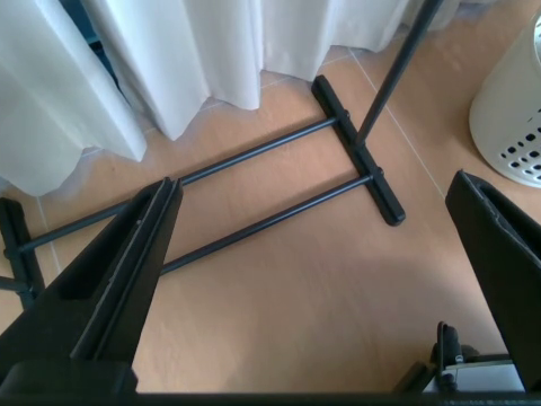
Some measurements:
the depth at the surface at (310, 227)? Give it in cm. ~81.0 cm.
Looking at this photo, what's the depth of the surface at (373, 282)? Give it in cm. ~77.4 cm.
Find the distance between the surface at (393, 191) and the camera. Give it in cm. ~84.0 cm.
Give the depth of the surface at (248, 363) relative to the camera. Give it in cm. ~71.5 cm.
